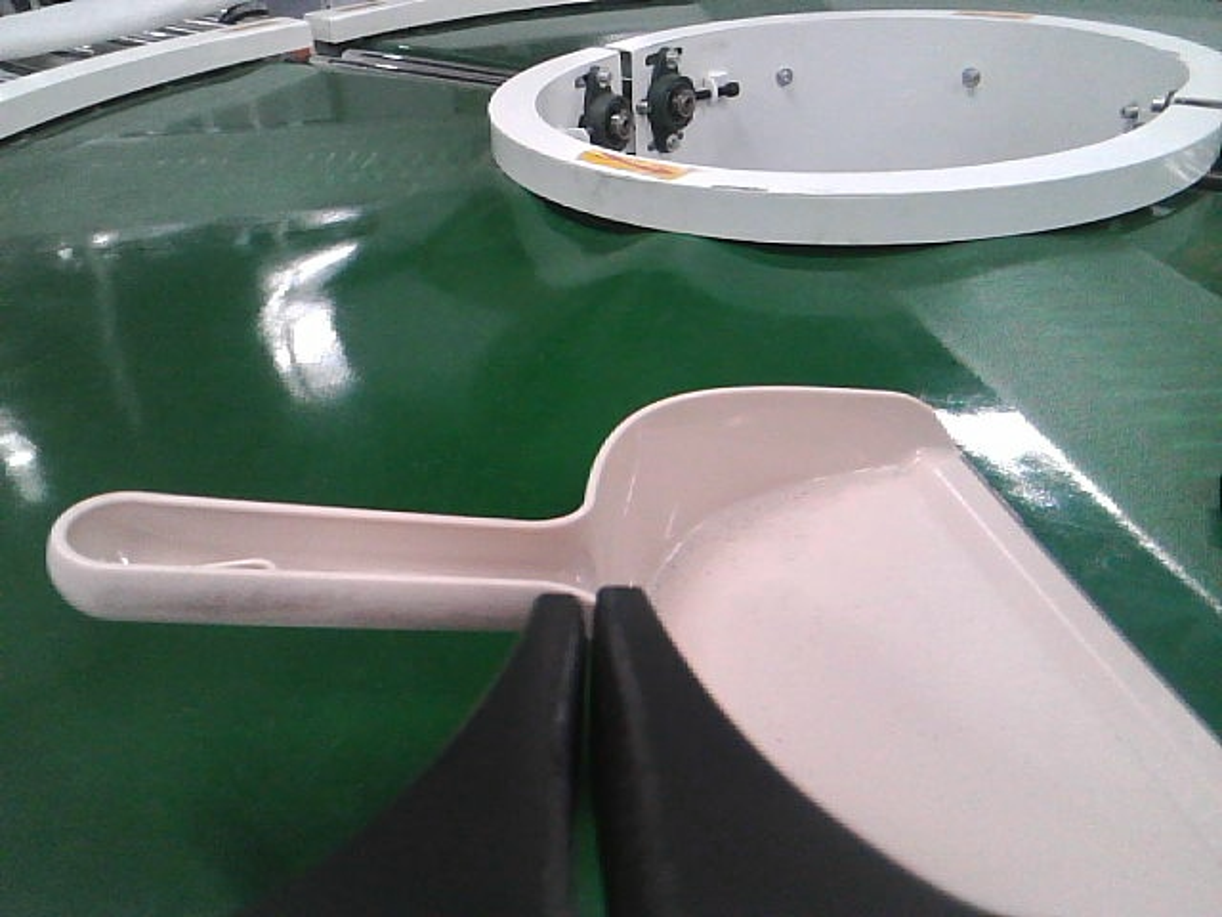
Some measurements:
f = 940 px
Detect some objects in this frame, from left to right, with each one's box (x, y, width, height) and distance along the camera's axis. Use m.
1. pale pink plastic tray: [48, 388, 1174, 529]; 0.320 m
2. black metal fitting: [579, 67, 55, 84]; 0.920 m
3. black metal fitting: [645, 48, 54, 105]; 1.000 m

